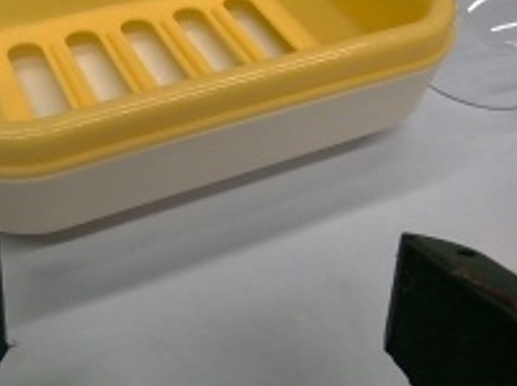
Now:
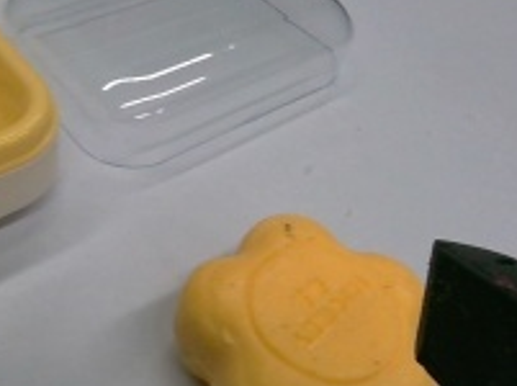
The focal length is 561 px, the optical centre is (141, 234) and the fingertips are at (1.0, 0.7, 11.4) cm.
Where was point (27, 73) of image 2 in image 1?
out of view
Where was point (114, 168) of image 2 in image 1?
[465, 106]
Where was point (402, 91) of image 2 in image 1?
out of view
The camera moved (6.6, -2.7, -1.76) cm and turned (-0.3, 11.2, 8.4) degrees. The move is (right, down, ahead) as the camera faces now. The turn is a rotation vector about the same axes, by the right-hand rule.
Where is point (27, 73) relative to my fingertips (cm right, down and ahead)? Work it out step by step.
Match in image 1: out of view, so can't triangulate
Depth ≈ 16.9 cm
Right of the camera = (x - centre x) · depth / focal length = (27 - 141) · 16.9 / 561 = -3.4 cm
Down from the camera = (y - centre y) · depth / focal length = (73 - 234) · 16.9 / 561 = -4.9 cm
From the fingertips = (right, down, depth) - fingertips = (-3.4, -4.9, 16.9) - (1.0, 0.7, 11.4) = (-4.4, -5.6, 5.5) cm
Between the fingers? no
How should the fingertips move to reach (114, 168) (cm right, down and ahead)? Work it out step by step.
Match in image 1: (465, 106)
Lens distortion: small
Without the rotation = (465, 106) rotated by (0.3, -11.2, -8.4) degrees = (313, 79)
Disparity in x = 313 - 114 = 199 px
Pixels from centre = 313 - 141 = 172 px
Depth = (focal length · move right - pixels from centre · move ahead) / disparity = (561 · 6.6 - 172 · (-1.76)) / 199 = (3702.6 - (-302.72)) / 199 = 4005.32 / 199 = 20.1 cm
Right of the camera = (x - centre x) · depth / focal length = (114 - 141) · 20.1 / 561 = -1.0 cm
Down from the camera = (y - centre y) · depth / focal length = (168 - 234) · 20.1 / 561 = -2.4 cm
From the fingertips = (right, down, depth) - fingertips = (-1.0, -2.4, 20.1) - (1.0, 0.7, 11.4) = (-2.0, -3.1, 8.7) cm
Between the fingers? no
